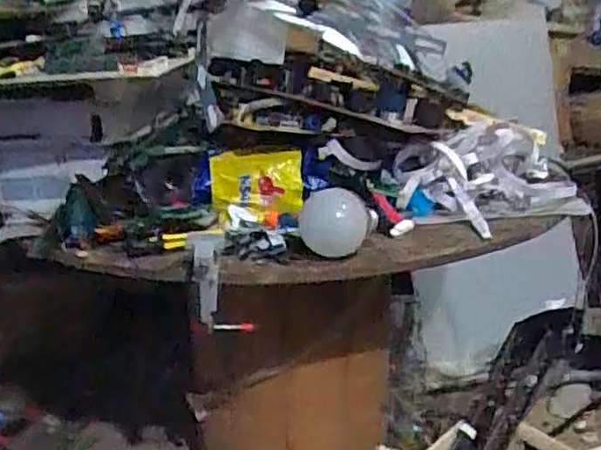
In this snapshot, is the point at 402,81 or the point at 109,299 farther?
the point at 109,299

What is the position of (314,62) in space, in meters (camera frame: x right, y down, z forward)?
(0.019, -0.223, 0.956)

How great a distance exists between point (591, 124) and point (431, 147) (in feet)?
3.667

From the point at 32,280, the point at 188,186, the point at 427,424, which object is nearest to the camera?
the point at 188,186

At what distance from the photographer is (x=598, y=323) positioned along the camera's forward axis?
59.87 inches

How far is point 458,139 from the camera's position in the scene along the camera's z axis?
0.776 metres

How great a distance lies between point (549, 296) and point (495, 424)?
17.63 inches

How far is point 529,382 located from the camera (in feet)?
3.197

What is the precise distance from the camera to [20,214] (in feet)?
2.650

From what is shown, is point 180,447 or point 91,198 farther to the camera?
point 180,447

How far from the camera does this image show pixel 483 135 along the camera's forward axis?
0.780 m

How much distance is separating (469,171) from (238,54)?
395 millimetres

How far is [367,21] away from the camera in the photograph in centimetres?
90.8

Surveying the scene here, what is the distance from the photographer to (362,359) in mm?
909

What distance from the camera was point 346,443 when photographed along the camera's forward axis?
3.014 feet

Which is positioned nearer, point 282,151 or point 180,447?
point 282,151

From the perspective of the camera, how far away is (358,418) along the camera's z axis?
0.912m

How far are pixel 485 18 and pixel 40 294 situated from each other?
1.191 m

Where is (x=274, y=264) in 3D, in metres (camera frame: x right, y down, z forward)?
(-0.024, 0.037, 0.648)

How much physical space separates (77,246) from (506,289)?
35.42 inches

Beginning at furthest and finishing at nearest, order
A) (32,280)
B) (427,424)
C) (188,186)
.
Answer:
1. (32,280)
2. (427,424)
3. (188,186)

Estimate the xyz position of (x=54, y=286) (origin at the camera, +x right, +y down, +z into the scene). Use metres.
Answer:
(-0.448, 0.113, 1.253)

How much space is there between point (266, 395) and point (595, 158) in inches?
45.86
